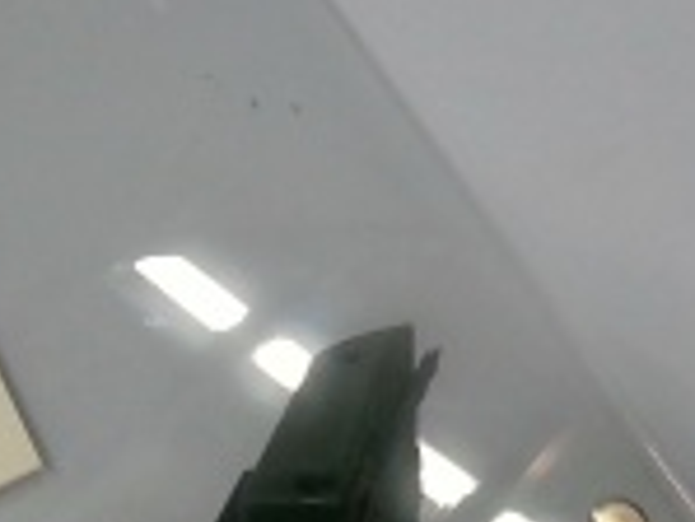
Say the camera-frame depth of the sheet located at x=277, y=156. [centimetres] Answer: Roughly 19.0 cm
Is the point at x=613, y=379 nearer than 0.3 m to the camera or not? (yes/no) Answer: Yes
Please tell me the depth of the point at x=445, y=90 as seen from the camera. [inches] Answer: Roughly 7.8 in
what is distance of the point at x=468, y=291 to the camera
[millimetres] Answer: Roughly 170 mm
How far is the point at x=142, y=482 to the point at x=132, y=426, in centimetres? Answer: Roughly 1.0 cm
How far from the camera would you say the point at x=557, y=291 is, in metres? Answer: Roughly 0.169 m
